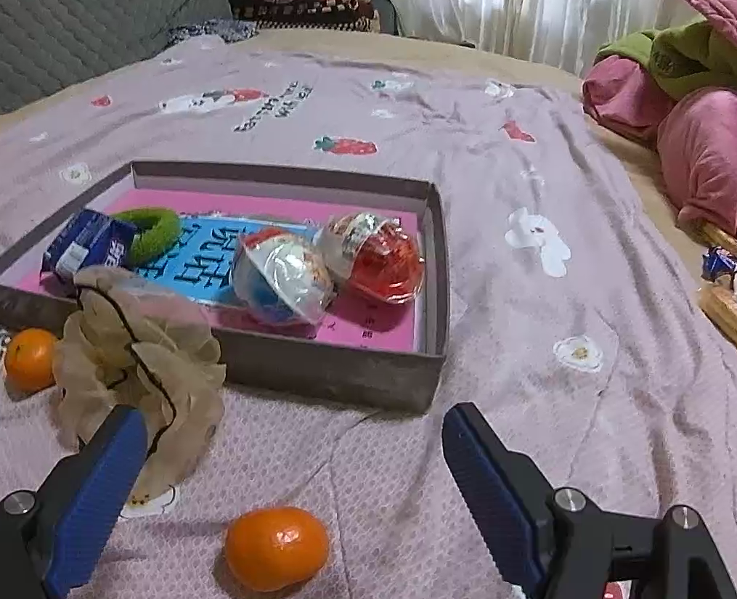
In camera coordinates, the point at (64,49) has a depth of 30.4 in.
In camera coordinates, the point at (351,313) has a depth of 10.6 in.
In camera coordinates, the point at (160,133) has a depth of 20.0 in.
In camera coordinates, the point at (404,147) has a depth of 21.2 in.
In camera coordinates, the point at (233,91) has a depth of 26.3 in.
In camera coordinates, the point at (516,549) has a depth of 2.9 in.
